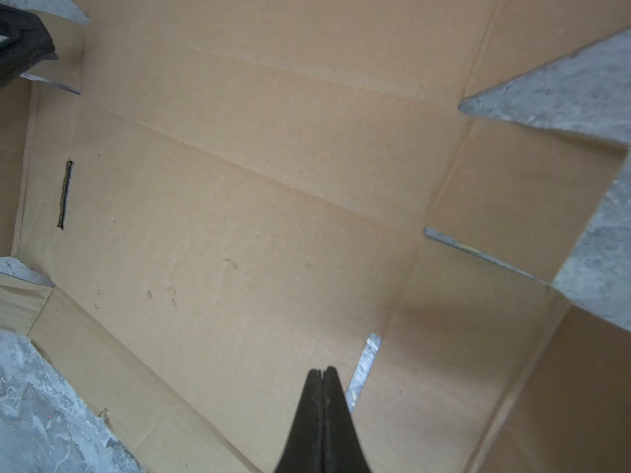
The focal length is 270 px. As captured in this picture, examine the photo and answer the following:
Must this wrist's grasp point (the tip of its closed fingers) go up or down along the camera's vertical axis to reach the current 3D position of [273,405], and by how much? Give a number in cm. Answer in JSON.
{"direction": "down", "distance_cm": 4.3}

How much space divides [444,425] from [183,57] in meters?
0.241

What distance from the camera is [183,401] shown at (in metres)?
0.187

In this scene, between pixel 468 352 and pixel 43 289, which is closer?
pixel 468 352

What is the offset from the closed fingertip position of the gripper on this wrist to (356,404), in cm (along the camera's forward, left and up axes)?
(4.0, -2.0, -3.1)

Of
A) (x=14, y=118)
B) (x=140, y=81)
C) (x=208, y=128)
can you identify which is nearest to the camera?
(x=208, y=128)

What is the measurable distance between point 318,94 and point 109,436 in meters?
0.300

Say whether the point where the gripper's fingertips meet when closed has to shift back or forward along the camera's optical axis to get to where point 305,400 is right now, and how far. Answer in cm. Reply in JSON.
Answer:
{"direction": "back", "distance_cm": 1.8}

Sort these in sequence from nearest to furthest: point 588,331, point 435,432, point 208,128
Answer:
point 588,331, point 435,432, point 208,128

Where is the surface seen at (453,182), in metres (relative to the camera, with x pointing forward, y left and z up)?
(0.112, -0.059, 0.022)

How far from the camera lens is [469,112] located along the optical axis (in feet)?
0.353

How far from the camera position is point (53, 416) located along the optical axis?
265 millimetres

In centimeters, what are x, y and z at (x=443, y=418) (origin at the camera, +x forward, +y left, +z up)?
(11.9, -5.8, -7.7)

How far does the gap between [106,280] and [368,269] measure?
21.1 centimetres

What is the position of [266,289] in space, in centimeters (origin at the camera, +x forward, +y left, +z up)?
(15.3, 2.8, -2.9)

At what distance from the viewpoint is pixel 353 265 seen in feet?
0.432

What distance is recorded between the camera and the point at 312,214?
139mm

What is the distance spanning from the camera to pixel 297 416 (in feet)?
0.235

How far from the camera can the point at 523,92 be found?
0.328 ft

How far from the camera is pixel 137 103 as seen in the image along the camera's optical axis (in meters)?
0.189

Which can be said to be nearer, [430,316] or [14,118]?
[430,316]

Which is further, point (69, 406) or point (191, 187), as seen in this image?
point (69, 406)

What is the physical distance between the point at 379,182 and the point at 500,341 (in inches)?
3.19

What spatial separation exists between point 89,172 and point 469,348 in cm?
28.6

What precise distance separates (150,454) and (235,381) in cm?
10.7

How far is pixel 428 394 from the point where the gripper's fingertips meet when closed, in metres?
0.060

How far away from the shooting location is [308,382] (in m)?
0.085
